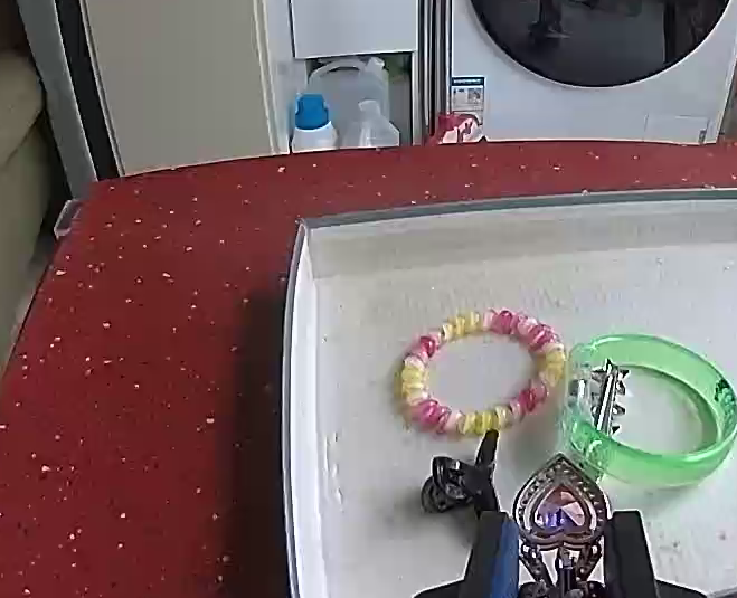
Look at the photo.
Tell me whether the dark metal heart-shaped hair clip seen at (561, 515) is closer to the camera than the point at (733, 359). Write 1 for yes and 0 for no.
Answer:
1
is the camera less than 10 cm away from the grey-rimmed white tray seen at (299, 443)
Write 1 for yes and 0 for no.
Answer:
0
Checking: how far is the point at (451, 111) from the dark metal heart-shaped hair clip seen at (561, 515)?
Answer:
~124 cm
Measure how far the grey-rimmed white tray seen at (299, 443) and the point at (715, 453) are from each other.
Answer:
~15 cm
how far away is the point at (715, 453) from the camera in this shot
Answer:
~22 cm
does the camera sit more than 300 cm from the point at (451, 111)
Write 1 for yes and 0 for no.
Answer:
0
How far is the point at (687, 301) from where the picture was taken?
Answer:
~31 cm
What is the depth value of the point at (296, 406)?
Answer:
~27 cm
